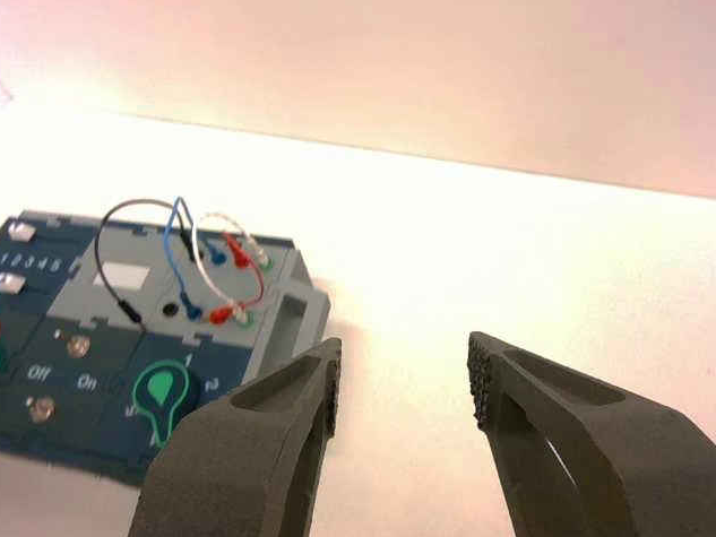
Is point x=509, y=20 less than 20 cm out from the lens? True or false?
False.

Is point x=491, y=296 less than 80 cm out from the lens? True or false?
True.

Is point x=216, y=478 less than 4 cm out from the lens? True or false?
False.

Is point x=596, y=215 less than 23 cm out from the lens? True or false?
False.

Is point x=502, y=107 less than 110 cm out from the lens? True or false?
True.

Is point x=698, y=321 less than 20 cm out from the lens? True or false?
False.

